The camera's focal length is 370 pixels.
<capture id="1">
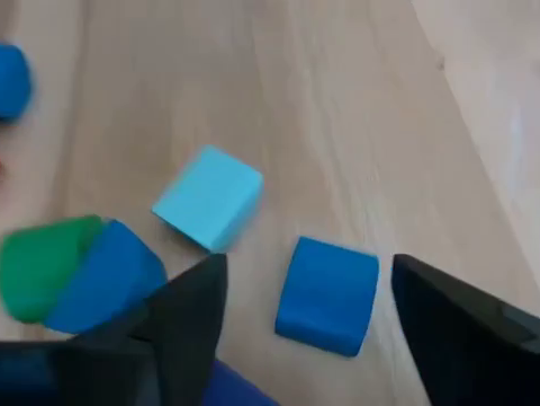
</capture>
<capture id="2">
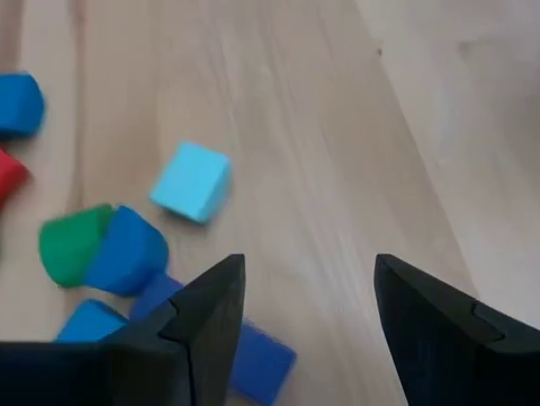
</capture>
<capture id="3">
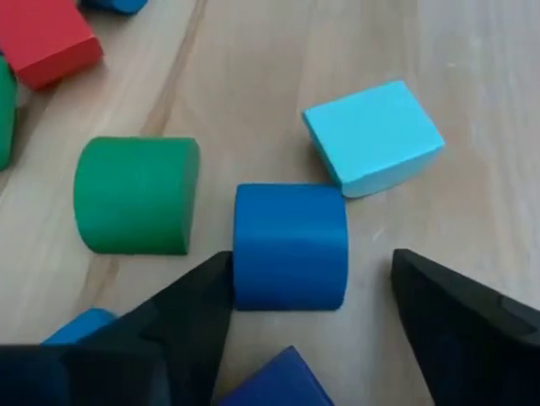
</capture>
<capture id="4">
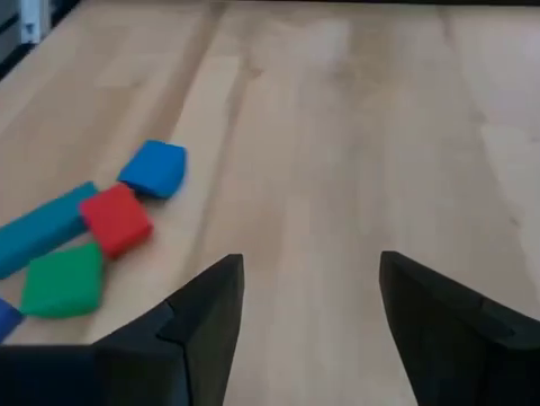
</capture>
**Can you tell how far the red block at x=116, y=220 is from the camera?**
20.9 cm

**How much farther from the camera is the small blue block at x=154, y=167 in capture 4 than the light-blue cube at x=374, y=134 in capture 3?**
12.2 cm

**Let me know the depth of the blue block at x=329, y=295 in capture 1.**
12.7 cm

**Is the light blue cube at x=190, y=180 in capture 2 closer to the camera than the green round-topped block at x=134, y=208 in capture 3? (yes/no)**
No

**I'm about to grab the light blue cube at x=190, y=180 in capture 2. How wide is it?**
3.4 cm

